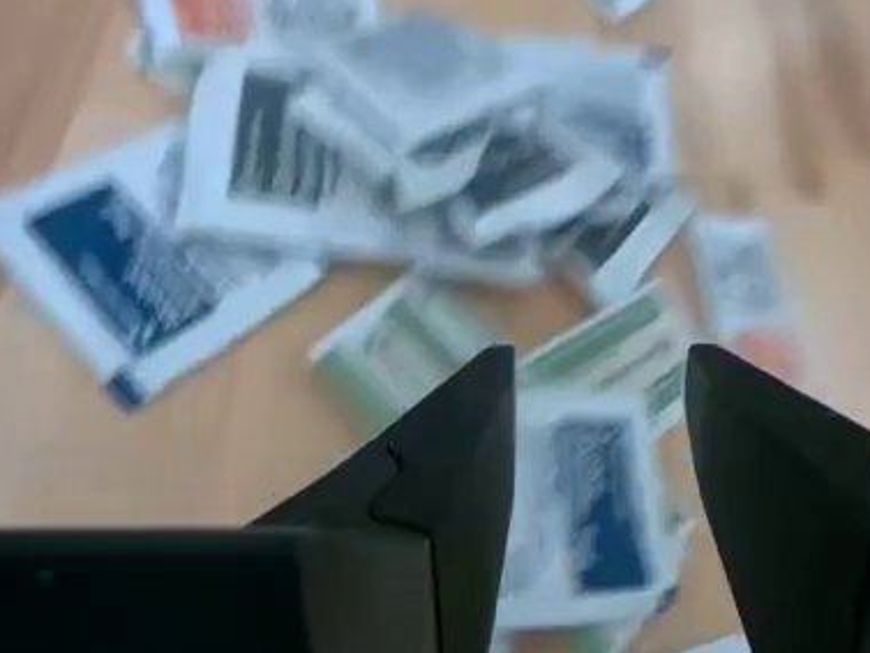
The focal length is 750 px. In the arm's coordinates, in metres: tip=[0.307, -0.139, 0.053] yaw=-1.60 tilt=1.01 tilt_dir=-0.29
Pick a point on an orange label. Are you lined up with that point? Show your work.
Orange label: at (213, 5)
Going straight down, the gripper lands at: (477, 500)
Offset right in the picture: about -0.078 m
Offset up in the picture: about 0.112 m
Picture right, in the arm's axes = (cos(yaw), sin(yaw)) = (cos(-1.60), sin(-1.60)) = (-0.029, -1.000)
Picture up, in the arm's axes = (-sin(yaw), cos(yaw)) = (1.000, -0.029)
Move = offset right * picture right + offset up * picture up = -0.078 * (-0.029, -1.000) + 0.112 * (1.000, -0.029) = (0.114, 0.075) m
New position = tip + move = (0.307, -0.139) + (0.114, 0.075) = (0.421, -0.064) m
Distance to move = sqrt(0.114^2 + 0.075^2) = 0.136 m
Lined up (within 0.02 m)? 0.136 >= 0.02, so no
